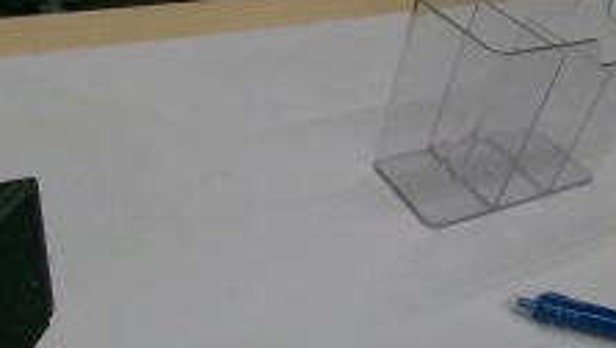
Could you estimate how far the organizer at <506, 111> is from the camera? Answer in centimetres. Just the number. 27
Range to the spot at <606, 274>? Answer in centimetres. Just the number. 30
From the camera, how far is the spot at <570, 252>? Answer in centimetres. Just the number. 31
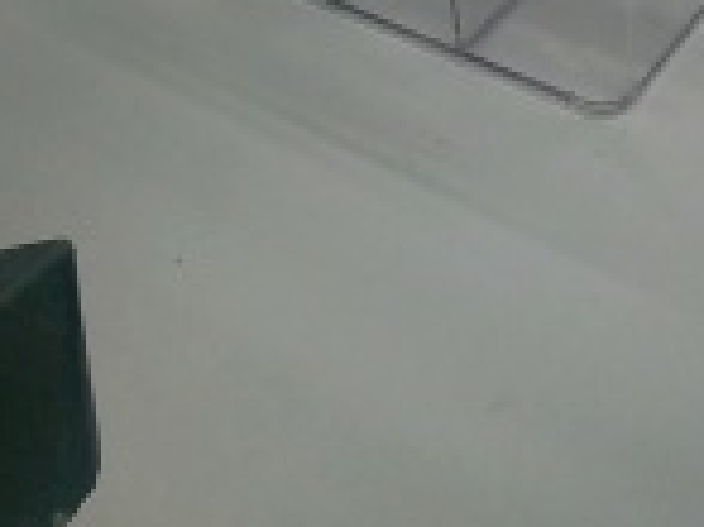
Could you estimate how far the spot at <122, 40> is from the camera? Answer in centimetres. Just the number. 28
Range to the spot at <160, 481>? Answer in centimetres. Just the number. 20
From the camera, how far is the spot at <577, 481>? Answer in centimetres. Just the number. 18
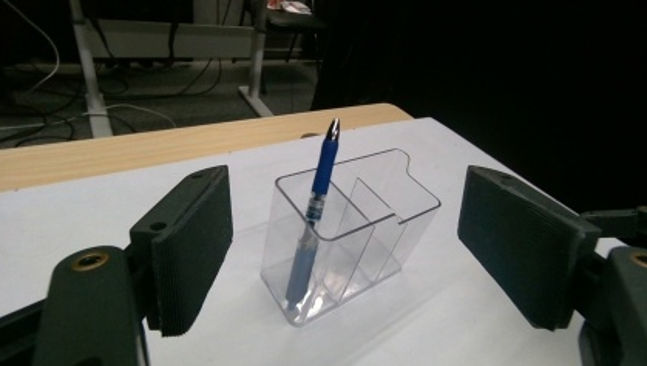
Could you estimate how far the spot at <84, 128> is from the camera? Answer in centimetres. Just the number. 139
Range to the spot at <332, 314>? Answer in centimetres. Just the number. 27
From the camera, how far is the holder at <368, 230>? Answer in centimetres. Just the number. 21
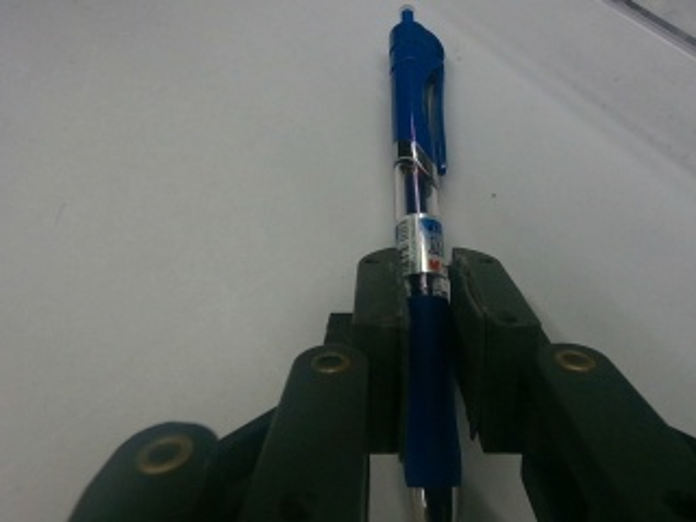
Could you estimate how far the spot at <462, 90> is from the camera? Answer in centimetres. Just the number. 14
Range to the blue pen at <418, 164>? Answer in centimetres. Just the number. 11
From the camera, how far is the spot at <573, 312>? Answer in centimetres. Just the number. 11
